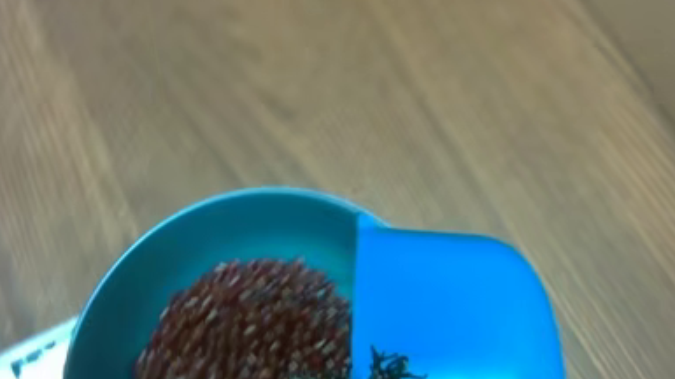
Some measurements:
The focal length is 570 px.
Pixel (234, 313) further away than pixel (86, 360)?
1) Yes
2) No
1
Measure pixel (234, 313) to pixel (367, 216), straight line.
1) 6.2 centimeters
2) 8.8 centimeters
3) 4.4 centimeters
2
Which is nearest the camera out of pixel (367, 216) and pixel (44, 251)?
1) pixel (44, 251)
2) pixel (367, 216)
2
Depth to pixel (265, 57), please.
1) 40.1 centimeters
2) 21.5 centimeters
1
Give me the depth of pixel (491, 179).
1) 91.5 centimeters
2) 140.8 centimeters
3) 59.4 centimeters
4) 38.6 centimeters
4
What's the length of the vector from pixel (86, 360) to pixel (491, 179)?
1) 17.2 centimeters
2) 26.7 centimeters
2
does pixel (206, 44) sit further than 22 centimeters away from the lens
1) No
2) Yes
2
